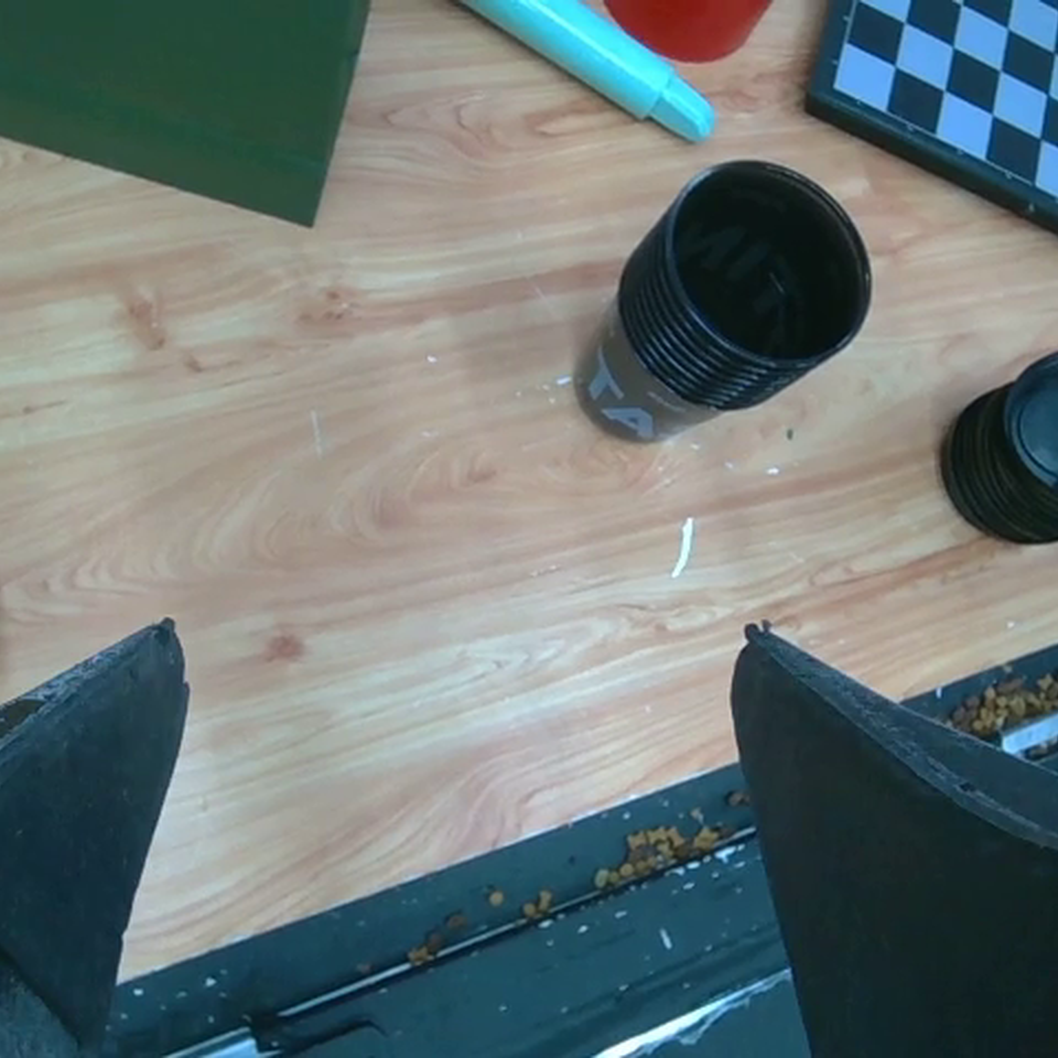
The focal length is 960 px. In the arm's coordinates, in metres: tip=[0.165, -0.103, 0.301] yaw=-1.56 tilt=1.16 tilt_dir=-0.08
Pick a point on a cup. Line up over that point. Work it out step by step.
Cup: pixel (743, 285)
Going straight down, the gripper lands at: (314, 738)
Gap right in the image ≈ 0.175 m
Gap up in the image ≈ 0.200 m
Image right, in the arm's axes = (cos(yaw), sin(yaw)) = (cos(-1.56), sin(-1.56)) = (0.011, -1.000)
Image up, in the arm's axes = (-sin(yaw), cos(yaw)) = (1.000, 0.011)
Move = gap right * image right + gap up * image up = 0.175 * (0.011, -1.000) + 0.200 * (1.000, 0.011) = (0.202, -0.173) m
New position = tip + move = (0.165, -0.103) + (0.202, -0.173) = (0.367, -0.276) m
Distance to move = sqrt(0.202^2 + (-0.173)^2) = 0.266 m
Lined up already (within 0.02 m)? 0.266 >= 0.02, so no
